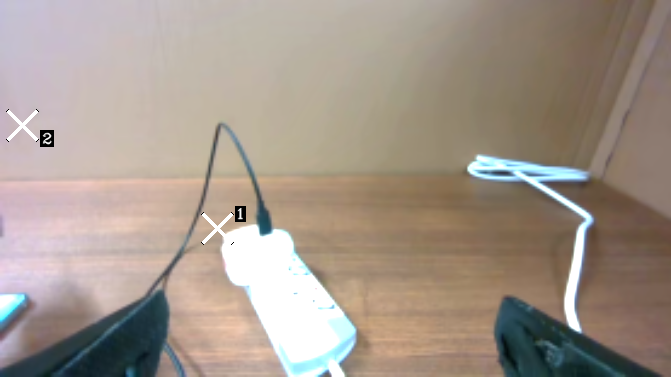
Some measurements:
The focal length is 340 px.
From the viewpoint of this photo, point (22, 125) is 577 mm away.
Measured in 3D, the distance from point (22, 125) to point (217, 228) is 417 mm.
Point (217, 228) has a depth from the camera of 474 mm.
